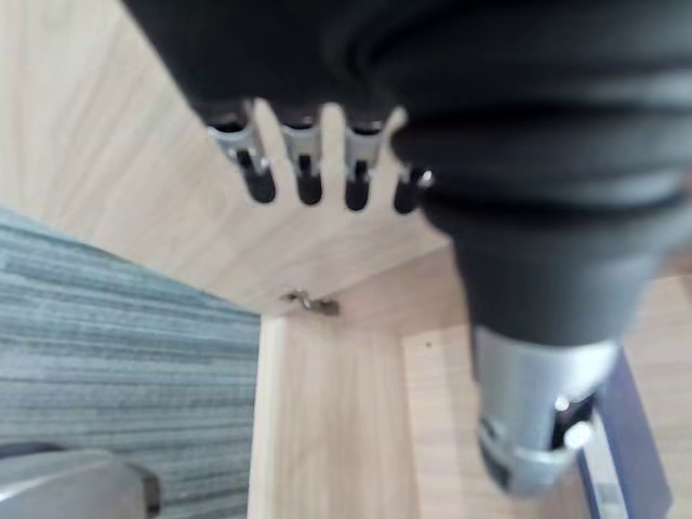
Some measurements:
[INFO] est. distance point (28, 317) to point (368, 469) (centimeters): 59
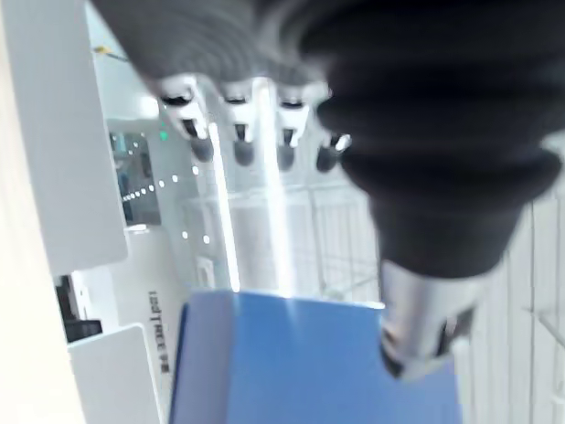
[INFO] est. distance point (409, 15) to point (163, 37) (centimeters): 5
